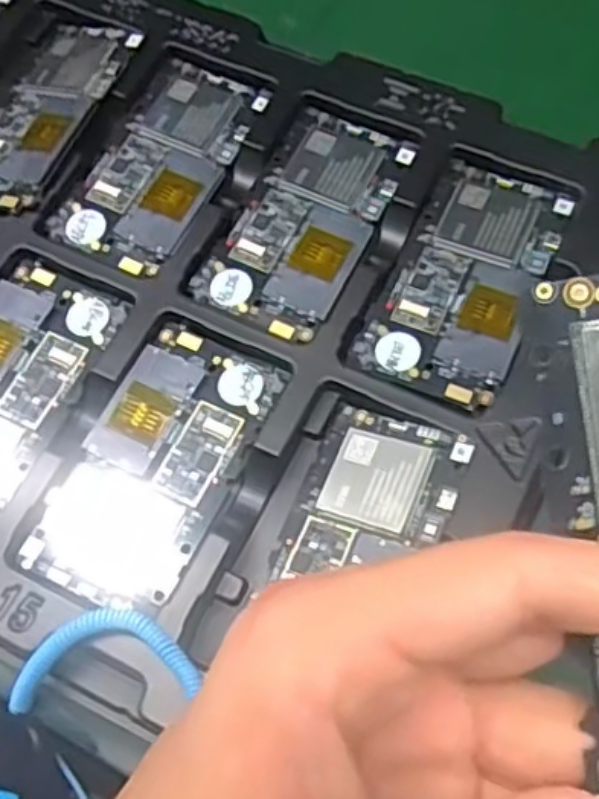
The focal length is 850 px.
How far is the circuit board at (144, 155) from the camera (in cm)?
43.6
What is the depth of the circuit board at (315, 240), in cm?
41.8
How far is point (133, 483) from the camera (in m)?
0.366
